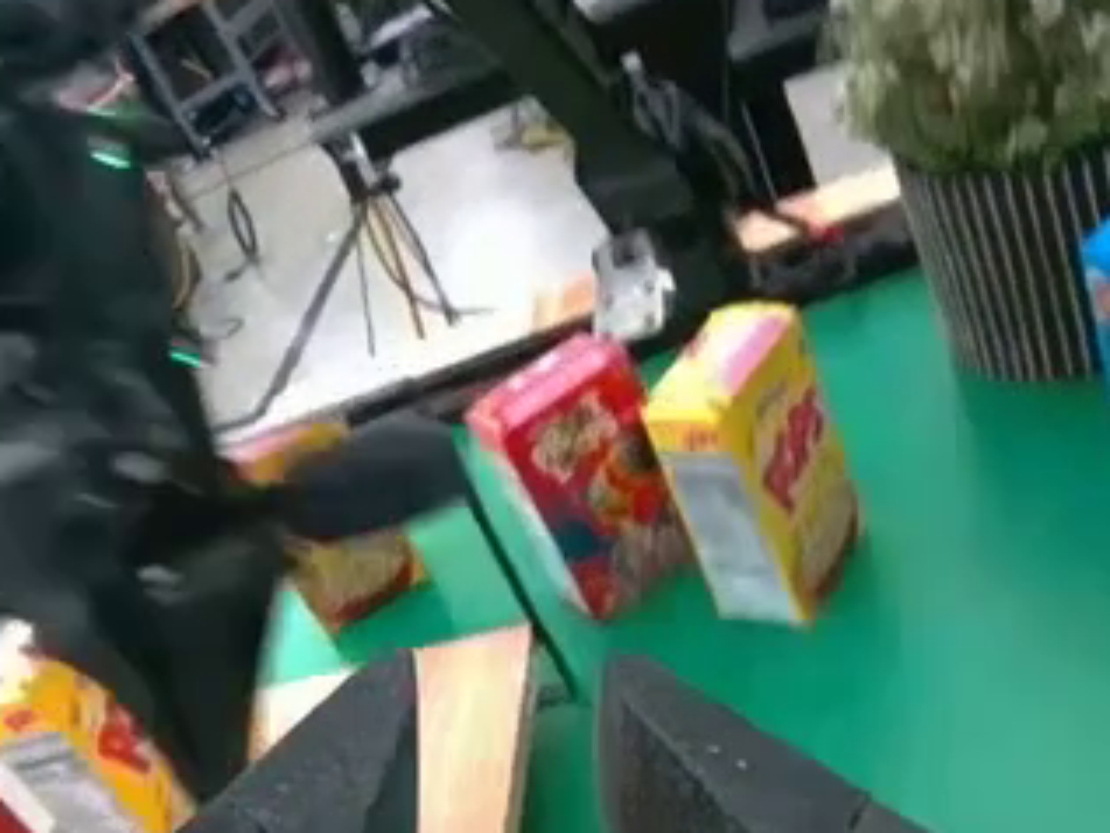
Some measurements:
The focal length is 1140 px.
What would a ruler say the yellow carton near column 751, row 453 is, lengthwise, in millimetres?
~138mm
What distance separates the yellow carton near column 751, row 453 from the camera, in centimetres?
~46.0cm
